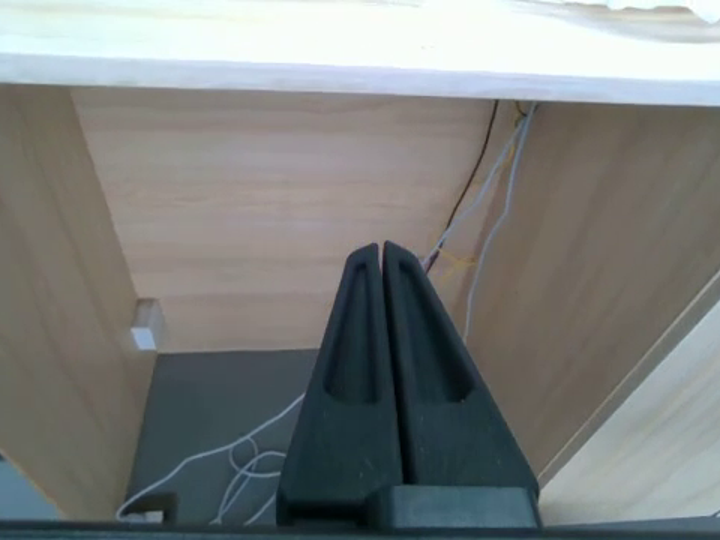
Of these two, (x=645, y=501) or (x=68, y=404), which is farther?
(x=645, y=501)

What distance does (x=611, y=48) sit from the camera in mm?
339

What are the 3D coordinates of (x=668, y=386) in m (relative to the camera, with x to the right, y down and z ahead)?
(0.367, 0.139, 0.604)

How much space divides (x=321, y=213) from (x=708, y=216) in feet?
2.08

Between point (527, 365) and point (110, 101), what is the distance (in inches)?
31.92

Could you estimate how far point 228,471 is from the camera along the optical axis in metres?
1.07

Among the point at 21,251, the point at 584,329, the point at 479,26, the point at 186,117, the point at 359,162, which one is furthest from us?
the point at 359,162

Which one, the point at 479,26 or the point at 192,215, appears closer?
the point at 479,26

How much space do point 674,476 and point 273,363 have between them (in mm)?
841

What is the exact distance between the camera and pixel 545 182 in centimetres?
81.3

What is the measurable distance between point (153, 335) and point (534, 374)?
30.15 inches

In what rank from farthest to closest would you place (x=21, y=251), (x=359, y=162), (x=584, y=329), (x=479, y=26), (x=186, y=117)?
(x=359, y=162)
(x=186, y=117)
(x=584, y=329)
(x=21, y=251)
(x=479, y=26)

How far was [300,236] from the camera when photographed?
1018 millimetres

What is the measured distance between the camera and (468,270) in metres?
1.12

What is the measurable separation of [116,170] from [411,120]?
51.6 centimetres

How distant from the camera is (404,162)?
0.92 metres

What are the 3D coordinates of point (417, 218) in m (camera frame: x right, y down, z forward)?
(0.117, -0.102, 1.017)

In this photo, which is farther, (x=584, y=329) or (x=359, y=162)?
(x=359, y=162)

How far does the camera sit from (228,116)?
32.28 inches

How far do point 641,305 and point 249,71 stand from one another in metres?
0.54

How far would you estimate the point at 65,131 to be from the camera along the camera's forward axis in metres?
0.75

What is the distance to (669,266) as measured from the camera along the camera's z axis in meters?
0.56

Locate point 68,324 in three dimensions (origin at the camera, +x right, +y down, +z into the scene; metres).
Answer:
(-0.434, 0.082, 0.739)
